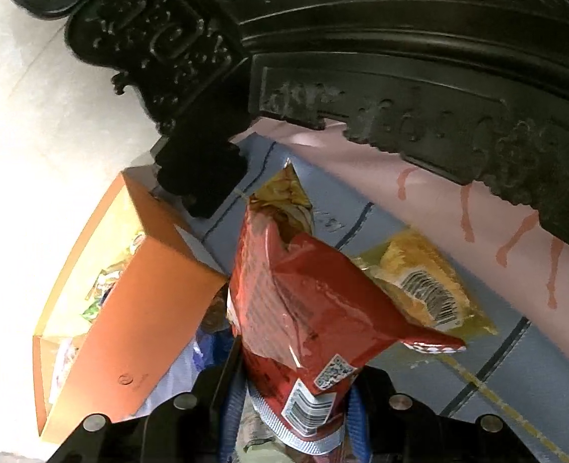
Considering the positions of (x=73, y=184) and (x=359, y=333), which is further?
(x=73, y=184)

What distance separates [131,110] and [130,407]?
393 millimetres

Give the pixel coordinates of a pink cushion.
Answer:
[545,275]

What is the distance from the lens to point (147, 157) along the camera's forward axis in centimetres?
41.6

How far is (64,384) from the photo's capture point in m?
0.235

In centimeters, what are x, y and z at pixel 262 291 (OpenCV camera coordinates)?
(-0.6, 1.6, 8.4)

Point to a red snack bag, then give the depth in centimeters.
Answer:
[308,310], 7.4 centimeters

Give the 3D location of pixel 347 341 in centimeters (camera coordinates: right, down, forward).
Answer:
(1.5, 2.6, 7.0)

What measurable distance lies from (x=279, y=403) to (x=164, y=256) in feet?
0.668

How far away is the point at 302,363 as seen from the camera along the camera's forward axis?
0.076 metres

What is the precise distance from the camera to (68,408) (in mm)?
248

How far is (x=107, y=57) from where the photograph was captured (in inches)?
10.37

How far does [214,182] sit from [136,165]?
4.94 inches

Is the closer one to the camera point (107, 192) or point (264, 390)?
point (264, 390)

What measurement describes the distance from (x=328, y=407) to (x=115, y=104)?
430 mm

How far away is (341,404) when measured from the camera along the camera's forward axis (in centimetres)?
8.5

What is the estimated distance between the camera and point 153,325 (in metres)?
0.284

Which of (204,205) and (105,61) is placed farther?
(204,205)

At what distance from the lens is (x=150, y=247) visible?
0.249m
